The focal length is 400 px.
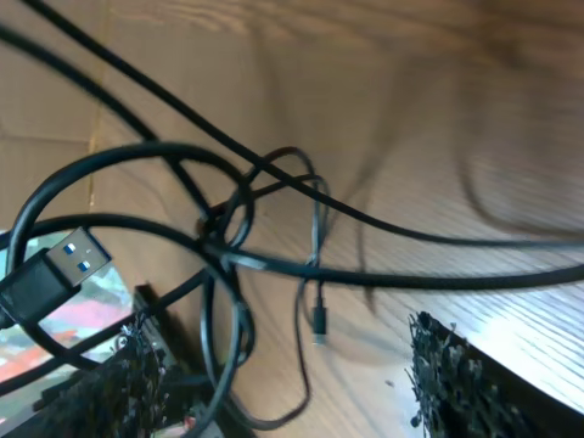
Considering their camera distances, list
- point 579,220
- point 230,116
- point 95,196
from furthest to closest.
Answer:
point 95,196, point 230,116, point 579,220

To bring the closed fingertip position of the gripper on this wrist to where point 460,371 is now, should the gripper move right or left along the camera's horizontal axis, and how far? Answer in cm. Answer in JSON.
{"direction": "right", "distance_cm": 4.2}

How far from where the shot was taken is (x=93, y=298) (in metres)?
0.95

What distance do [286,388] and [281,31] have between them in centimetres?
32.7

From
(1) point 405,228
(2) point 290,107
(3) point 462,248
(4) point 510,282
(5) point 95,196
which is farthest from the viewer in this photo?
(5) point 95,196

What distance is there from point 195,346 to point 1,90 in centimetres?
59.4

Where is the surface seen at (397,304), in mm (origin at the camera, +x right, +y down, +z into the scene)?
(72, 59, 273)

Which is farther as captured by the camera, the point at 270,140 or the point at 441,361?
the point at 270,140

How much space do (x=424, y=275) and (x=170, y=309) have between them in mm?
402

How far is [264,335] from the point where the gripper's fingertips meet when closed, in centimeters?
30.6

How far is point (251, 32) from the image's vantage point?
0.39m

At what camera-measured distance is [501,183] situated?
21.9cm

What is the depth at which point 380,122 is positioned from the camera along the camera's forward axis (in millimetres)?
277

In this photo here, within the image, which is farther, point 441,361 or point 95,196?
point 95,196

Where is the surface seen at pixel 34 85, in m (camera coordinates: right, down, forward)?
(-0.484, -0.251, 0.713)

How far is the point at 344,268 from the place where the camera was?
0.31 metres

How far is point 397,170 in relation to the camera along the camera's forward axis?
0.882ft

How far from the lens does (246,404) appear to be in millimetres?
419

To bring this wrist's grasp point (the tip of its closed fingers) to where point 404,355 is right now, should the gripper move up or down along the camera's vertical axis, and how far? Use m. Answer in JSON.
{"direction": "down", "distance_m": 0.058}

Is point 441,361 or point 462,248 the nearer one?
point 441,361

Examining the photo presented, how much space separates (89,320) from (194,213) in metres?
0.64

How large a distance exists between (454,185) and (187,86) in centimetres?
37.0

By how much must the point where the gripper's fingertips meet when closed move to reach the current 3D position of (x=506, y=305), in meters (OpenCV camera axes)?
(0.122, 0.013, 0.125)

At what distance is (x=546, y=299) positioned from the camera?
206 mm

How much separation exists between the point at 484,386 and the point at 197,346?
465 millimetres

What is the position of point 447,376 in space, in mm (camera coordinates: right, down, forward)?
(35, 36, 92)

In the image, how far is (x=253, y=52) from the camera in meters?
0.39
